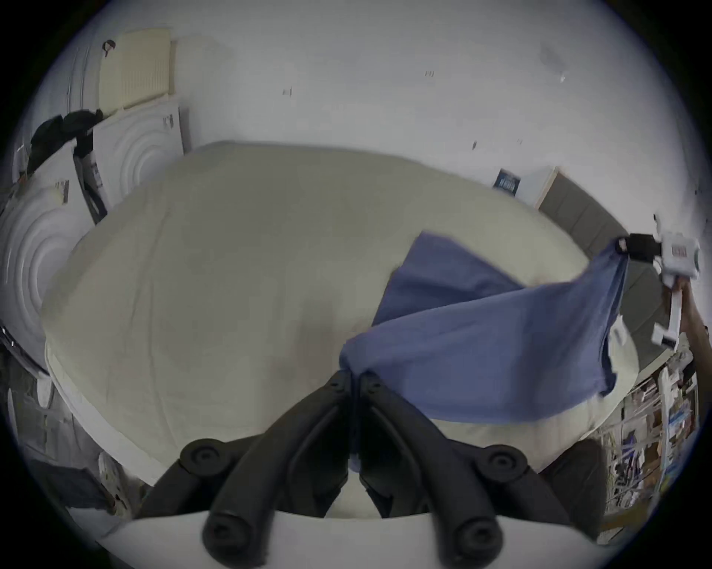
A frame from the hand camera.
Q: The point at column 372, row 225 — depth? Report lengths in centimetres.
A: 41.3 cm
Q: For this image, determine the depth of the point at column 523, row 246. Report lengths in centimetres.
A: 52.0 cm
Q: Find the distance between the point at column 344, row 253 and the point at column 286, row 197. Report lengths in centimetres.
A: 22.8 cm
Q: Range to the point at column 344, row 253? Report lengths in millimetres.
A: 344 mm
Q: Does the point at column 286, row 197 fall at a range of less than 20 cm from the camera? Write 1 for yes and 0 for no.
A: 0
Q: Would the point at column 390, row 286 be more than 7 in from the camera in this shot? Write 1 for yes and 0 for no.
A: 1
